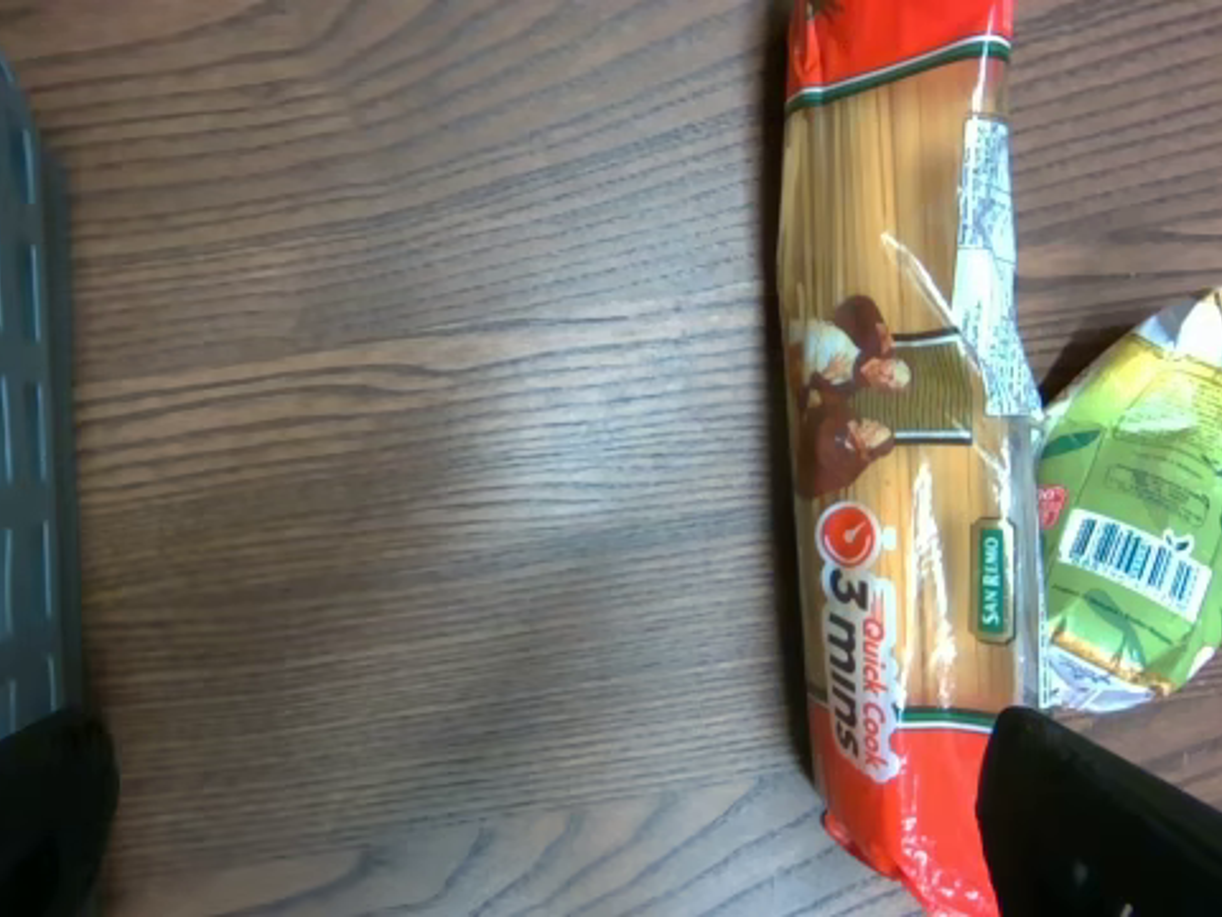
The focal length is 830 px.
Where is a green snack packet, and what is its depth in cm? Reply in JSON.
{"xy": [1187, 457], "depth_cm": 23.4}
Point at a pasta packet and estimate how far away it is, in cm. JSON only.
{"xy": [905, 360], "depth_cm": 22.4}
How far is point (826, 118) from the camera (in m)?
0.24
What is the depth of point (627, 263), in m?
0.27
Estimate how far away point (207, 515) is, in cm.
26.3
